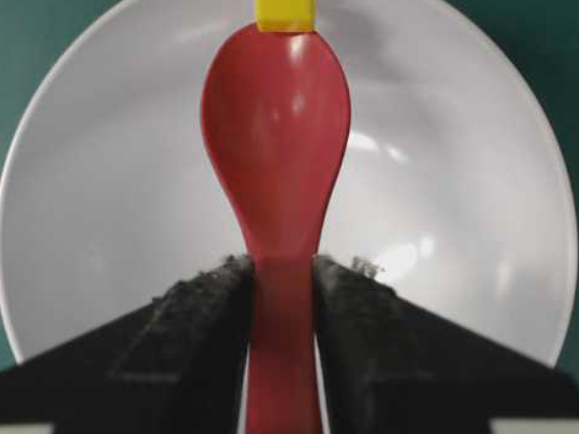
(1) Which is at less depth: point 49,284 or point 284,202?
Solution: Of point 49,284 and point 284,202, the one in front from the camera's view is point 284,202.
(2) In the actual world, the bowl located at 449,182 is how far from point 173,130?
Solution: The actual distance between the bowl located at 449,182 and point 173,130 is close to 3.3 in.
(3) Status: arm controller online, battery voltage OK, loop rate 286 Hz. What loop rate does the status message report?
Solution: The reported loop rate is 286 Hz.
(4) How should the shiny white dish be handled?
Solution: Grip it gently by the rim and keep it level, since its smooth surface could be slippery.
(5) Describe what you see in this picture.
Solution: A dark gripper is holding a red utensil with a yellow part at its tip over a shiny white dish on a dark green surface.
(6) Can you measure point 49,284 to point 563,64?
Solution: Straight-line distance, point 49,284 to point 563,64: 6.8 in.
(7) Ranking the bowl located at 449,182 and point 54,30 by distance from the camera, which comes out farther?
Solution: Comparing point 54,30 and the bowl located at 449,182, the more distant object is point 54,30.
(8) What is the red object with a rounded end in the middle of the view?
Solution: It looks like a red spoon.
